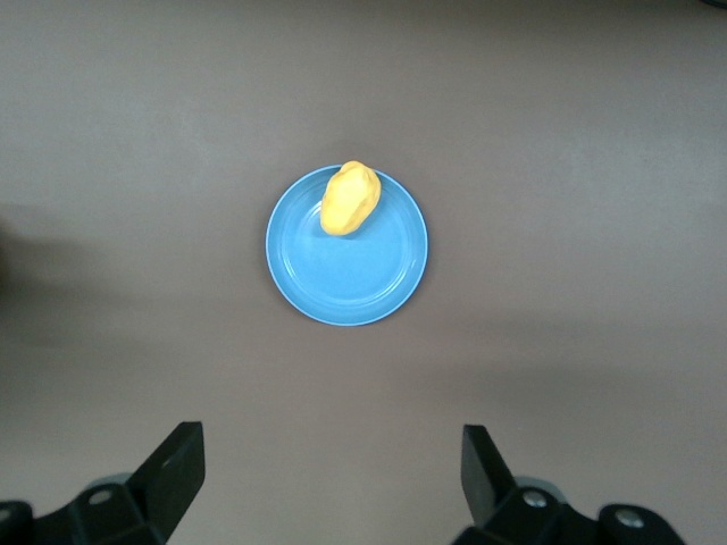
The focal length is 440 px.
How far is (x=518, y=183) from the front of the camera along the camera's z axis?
55.6 centimetres

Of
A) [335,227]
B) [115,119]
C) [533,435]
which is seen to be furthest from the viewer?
[533,435]

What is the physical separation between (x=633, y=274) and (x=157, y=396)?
25.76 inches

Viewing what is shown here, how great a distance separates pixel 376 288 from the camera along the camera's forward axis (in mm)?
563

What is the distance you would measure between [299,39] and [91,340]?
1.562 feet

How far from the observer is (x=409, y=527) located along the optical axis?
614 mm

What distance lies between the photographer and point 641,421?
591 millimetres

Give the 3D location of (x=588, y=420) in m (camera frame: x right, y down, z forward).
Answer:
(0.301, 0.198, 0.591)

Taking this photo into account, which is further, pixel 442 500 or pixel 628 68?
pixel 442 500

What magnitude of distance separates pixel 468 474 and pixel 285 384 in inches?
18.87

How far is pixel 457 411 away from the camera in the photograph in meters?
0.592

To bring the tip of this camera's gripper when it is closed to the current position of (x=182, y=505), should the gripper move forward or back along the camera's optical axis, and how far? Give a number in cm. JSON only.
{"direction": "back", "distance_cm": 3.1}

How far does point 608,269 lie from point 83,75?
711mm

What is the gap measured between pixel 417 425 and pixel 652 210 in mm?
415

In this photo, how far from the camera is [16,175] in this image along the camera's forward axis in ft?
1.833

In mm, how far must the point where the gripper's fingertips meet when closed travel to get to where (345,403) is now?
444

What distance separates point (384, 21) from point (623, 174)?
35.5 centimetres

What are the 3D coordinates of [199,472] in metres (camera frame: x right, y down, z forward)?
(-0.056, 0.067, 0.147)

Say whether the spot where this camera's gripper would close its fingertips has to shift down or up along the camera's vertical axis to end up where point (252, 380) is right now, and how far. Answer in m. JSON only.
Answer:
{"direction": "down", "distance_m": 0.084}

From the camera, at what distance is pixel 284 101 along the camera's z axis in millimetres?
546

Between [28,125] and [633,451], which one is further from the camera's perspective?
[633,451]

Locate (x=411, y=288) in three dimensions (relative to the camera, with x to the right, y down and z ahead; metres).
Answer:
(0.057, 0.018, 0.552)

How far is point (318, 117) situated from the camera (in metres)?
0.548

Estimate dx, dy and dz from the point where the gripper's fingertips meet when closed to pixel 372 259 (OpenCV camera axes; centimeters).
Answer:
(1.8, -7.9, 39.6)

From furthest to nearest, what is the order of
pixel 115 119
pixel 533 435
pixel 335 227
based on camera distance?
pixel 533 435
pixel 115 119
pixel 335 227

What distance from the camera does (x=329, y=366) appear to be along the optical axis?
58.6 cm

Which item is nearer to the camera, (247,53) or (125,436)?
(247,53)
